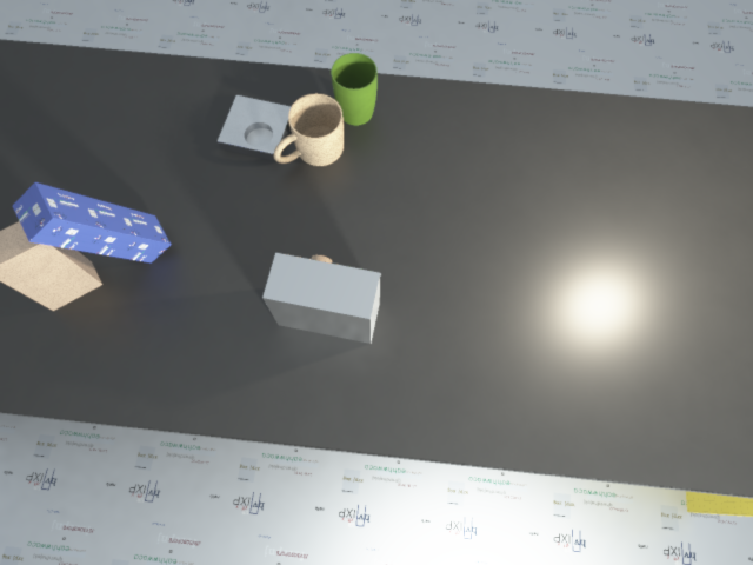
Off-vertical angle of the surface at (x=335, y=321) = 0 degrees
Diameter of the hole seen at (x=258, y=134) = 0.05 m
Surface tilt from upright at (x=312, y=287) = 90 degrees
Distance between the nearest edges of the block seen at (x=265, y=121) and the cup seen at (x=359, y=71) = 0.07 m
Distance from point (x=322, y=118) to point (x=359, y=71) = 0.09 m
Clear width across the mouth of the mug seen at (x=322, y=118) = 0.08 m
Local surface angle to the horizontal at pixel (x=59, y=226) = 90 degrees
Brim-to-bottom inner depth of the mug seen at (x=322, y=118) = 0.07 m
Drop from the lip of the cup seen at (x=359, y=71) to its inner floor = 0.09 m
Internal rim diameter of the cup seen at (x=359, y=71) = 0.07 m
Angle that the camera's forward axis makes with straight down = 20 degrees
